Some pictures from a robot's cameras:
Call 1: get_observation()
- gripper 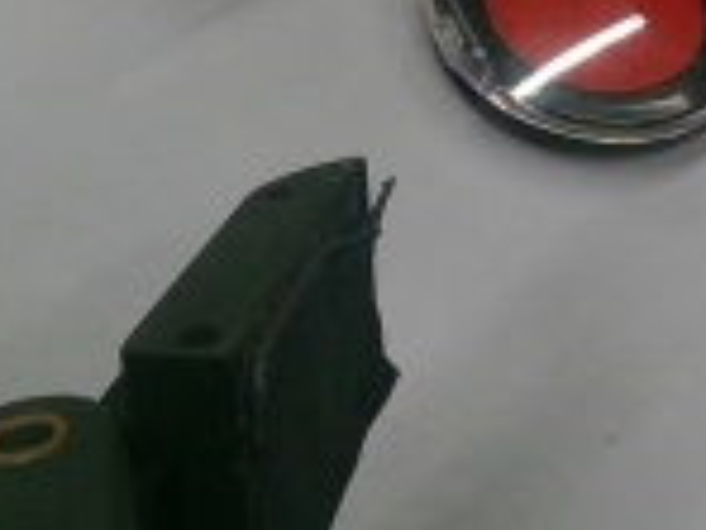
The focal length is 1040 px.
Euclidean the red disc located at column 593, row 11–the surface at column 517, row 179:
3.5 cm
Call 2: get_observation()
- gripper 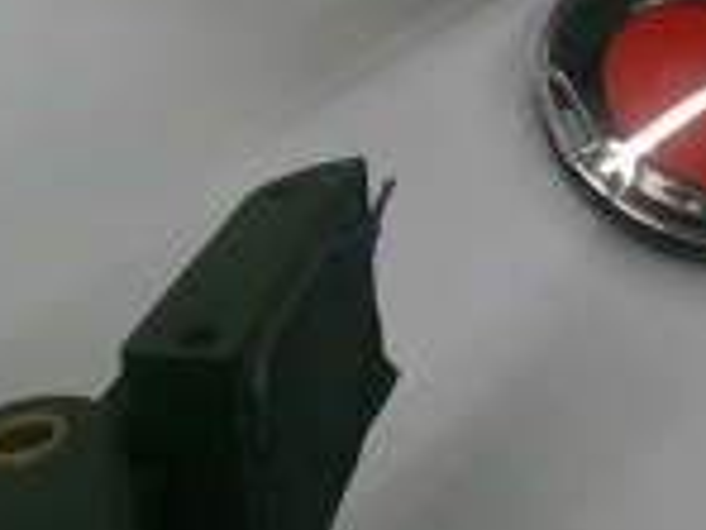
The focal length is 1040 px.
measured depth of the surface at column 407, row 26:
17.8 cm
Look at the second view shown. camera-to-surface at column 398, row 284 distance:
15.4 cm
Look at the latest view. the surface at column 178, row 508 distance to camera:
7.9 cm
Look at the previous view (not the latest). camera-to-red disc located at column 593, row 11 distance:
17.7 cm
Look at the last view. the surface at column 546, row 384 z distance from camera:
14.7 cm
